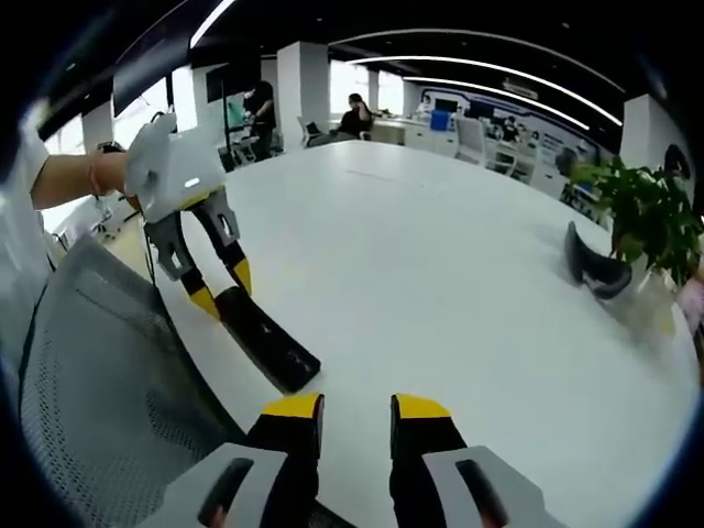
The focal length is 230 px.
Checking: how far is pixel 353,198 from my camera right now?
0.471 meters
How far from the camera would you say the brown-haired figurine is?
Not visible
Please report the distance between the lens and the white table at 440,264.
0.305 meters
